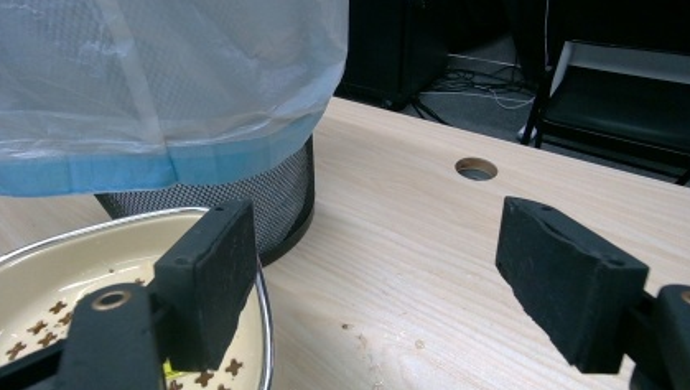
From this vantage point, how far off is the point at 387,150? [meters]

about 0.480m

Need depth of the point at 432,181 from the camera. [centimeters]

about 42.1cm

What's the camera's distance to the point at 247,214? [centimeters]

about 9.3cm

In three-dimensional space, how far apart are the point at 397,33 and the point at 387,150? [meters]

about 1.370m

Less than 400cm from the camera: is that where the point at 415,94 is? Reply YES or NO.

YES

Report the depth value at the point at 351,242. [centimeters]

about 35.1cm

